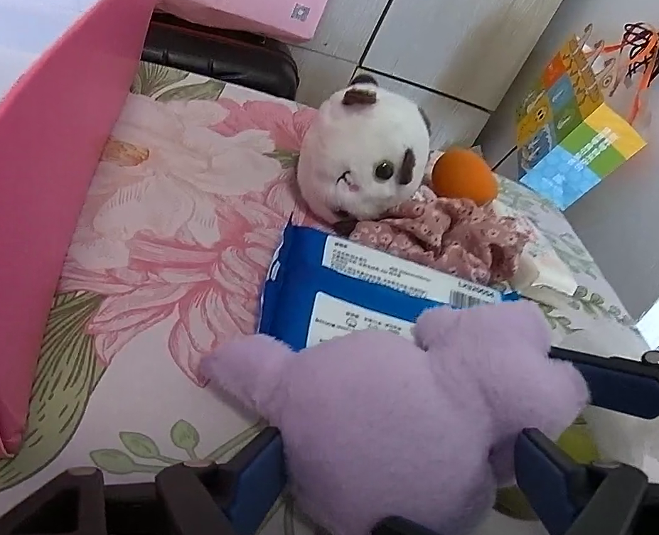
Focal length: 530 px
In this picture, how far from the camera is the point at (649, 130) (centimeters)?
71.0 cm
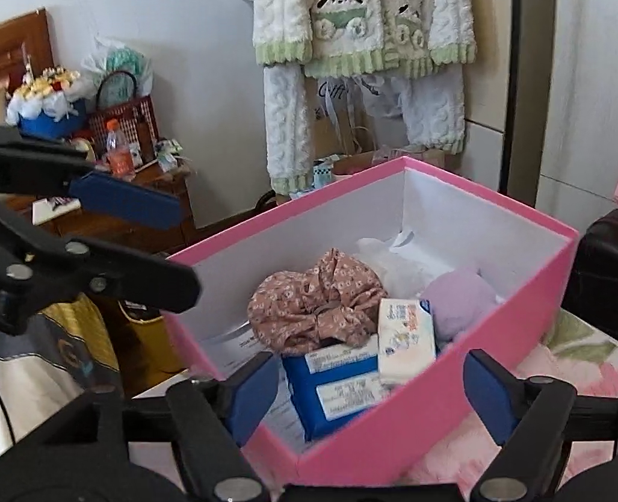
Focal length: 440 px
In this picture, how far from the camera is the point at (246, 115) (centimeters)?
158.8 cm
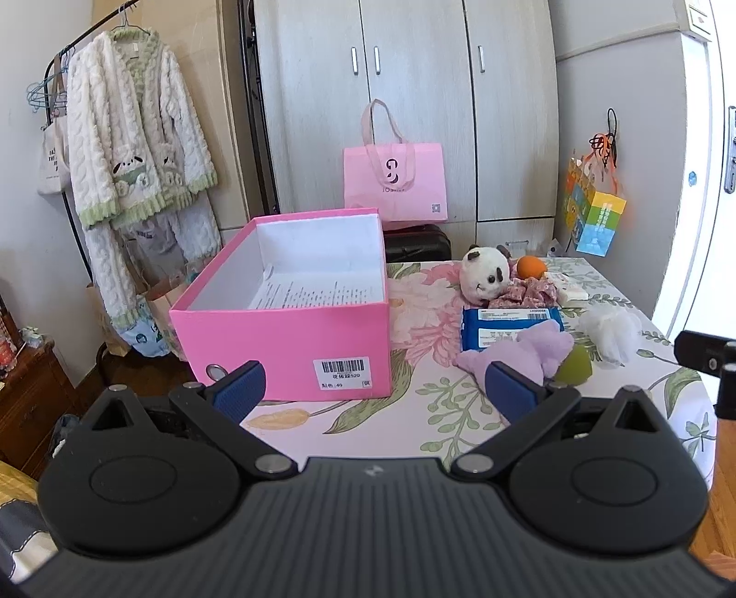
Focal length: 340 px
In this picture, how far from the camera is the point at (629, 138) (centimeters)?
67.6 cm
